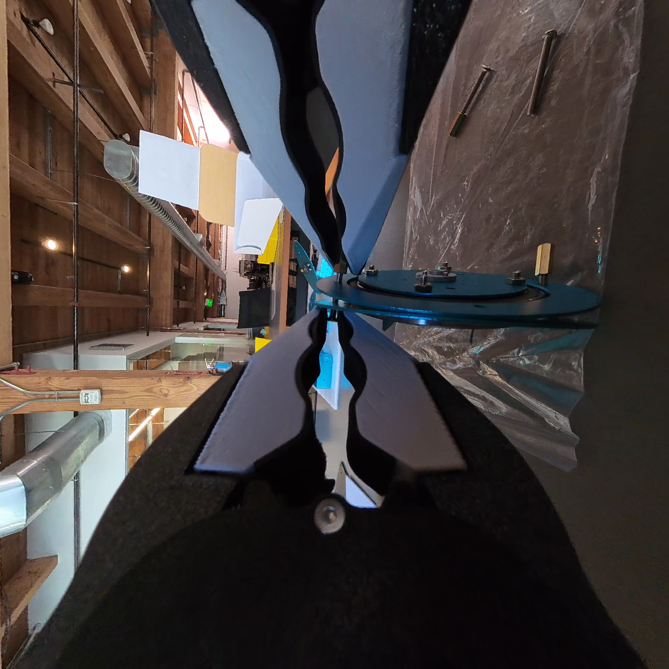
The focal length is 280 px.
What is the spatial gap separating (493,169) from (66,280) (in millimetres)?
5405

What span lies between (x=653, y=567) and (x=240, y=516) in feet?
0.514

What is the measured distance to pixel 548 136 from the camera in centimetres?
15.0

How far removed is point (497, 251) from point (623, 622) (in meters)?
0.181

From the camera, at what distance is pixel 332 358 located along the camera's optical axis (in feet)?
1.626

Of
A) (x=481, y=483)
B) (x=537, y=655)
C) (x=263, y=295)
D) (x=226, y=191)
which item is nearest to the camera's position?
(x=537, y=655)

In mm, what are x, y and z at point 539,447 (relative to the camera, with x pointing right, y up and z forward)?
(108, -60, 148)

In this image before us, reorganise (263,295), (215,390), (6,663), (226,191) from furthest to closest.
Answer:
(6,663), (263,295), (226,191), (215,390)

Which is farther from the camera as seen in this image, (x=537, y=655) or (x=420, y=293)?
(x=420, y=293)

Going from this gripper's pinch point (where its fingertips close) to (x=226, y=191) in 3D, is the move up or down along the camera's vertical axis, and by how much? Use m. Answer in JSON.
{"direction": "up", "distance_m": 0.637}

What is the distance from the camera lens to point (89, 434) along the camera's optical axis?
10.247 ft

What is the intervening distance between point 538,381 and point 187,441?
165 millimetres

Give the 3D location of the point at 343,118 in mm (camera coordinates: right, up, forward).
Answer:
(3, 67, 86)

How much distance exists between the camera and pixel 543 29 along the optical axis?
0.155 meters

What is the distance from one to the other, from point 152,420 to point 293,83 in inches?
217.05

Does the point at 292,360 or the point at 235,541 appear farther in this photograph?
the point at 292,360

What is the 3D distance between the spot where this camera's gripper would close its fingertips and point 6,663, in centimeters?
589.5

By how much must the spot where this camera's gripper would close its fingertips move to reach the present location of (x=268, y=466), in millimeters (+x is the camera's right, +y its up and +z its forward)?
(-15, -45, -88)

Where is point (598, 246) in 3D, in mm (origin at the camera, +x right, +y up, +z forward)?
(119, 40, 127)

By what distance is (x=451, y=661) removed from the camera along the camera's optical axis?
3.7cm

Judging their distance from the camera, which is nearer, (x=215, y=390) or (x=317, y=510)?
(x=317, y=510)

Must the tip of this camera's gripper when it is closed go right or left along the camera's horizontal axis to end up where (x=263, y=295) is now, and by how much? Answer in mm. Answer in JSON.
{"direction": "left", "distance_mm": 604}

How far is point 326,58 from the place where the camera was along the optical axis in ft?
0.252

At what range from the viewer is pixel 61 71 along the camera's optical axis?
360.9 centimetres

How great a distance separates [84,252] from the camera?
4.321 m

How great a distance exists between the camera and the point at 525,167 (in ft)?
0.532

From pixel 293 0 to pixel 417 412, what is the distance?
12.6cm
